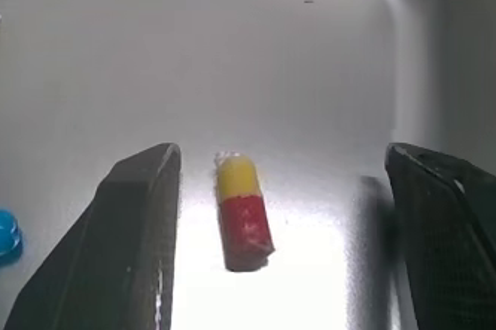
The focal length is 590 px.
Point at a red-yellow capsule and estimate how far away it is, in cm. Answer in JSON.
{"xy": [245, 231], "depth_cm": 9.7}
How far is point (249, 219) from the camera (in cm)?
9.9
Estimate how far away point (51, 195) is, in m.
0.10
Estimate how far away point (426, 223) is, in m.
0.08
